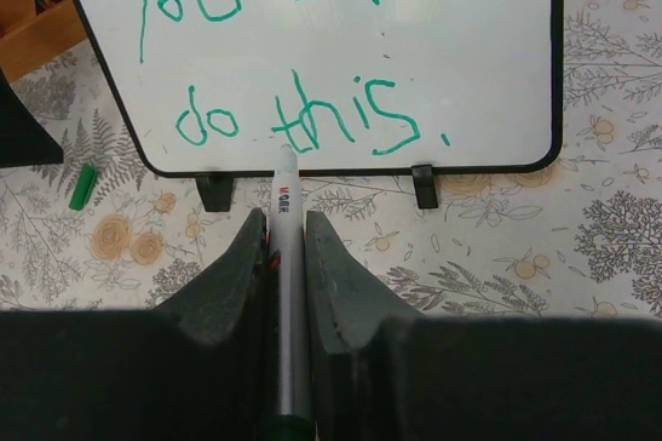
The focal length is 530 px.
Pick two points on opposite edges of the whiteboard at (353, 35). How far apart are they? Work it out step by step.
Actual size: about 29.9 cm
Opposite edges: (87, 35), (562, 35)
Size in pixels = 562 - 87 = 475 px
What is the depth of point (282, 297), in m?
0.11
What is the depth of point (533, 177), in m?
0.34
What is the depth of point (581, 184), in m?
0.32
